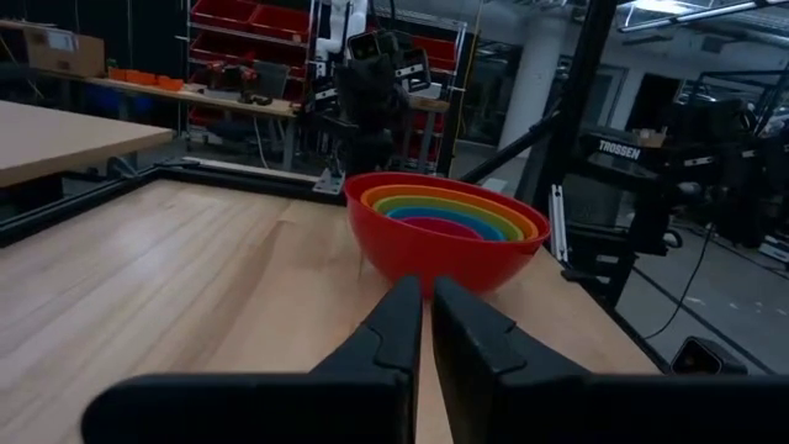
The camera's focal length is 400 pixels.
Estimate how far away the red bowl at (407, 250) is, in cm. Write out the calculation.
Real span ≈ 20.6 cm
Edge pixels: (350, 224), (532, 254)
Apparent span = √((532 - 350)² + (254 - 224)²) = 184 px
Depth = focal length × real span / apparent span = 400 × 20.6 / 184 = 44.8 cm
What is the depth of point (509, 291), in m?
0.54
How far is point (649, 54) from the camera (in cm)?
463.8
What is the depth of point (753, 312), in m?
2.71
